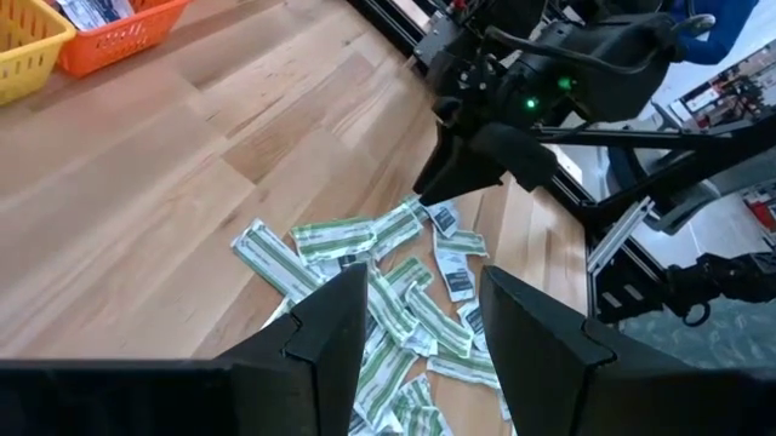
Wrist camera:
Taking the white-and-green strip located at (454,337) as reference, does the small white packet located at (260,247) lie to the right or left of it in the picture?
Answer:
left
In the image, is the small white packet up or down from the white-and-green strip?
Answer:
up
